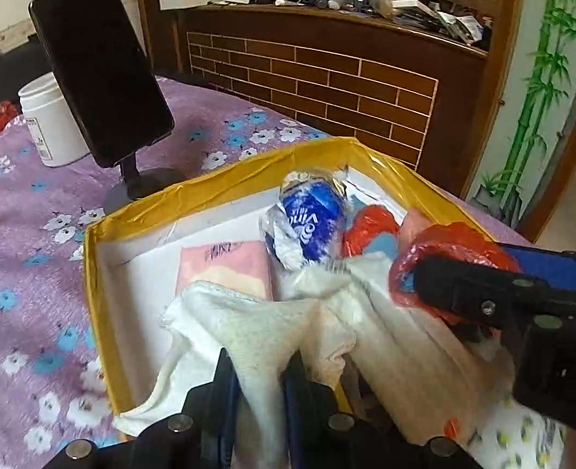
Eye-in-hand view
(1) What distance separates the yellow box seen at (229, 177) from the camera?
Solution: 24.2 cm
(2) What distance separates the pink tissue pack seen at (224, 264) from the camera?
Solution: 19.0 cm
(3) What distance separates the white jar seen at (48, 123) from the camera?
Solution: 28.7 cm
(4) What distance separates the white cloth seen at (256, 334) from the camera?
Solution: 11.0 cm
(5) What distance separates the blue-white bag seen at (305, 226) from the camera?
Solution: 21.3 cm
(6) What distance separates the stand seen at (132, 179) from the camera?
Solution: 28.9 cm
